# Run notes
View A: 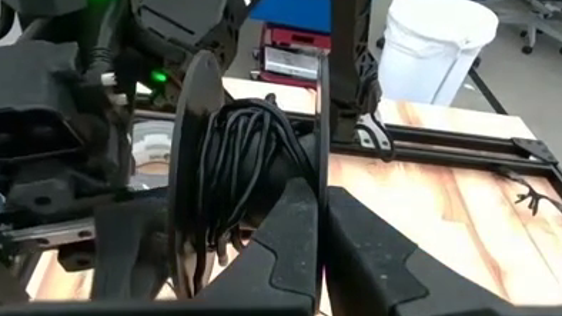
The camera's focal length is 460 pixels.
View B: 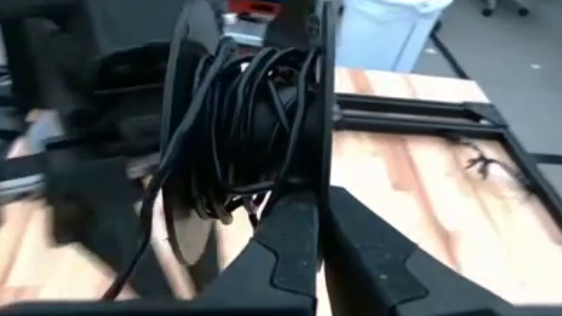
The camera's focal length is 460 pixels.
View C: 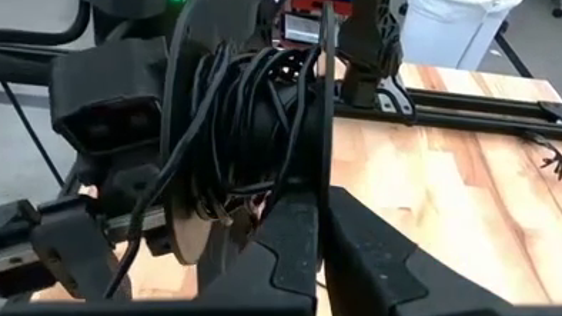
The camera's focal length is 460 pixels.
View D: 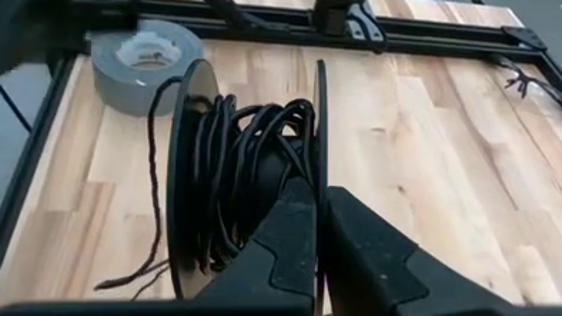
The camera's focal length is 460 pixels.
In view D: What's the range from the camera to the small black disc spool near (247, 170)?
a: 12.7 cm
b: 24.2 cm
a: 12.7 cm

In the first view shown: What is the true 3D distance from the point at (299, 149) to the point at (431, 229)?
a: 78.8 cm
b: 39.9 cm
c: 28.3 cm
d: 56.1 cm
d: 56.1 cm

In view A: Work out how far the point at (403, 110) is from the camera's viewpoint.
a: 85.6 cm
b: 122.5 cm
a: 85.6 cm

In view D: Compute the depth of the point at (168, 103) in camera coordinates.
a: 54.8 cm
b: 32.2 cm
a: 54.8 cm

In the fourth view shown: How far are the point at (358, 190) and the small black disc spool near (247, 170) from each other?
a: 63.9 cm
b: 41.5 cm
b: 41.5 cm

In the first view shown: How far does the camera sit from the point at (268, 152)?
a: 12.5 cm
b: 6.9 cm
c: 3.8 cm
a: 12.5 cm

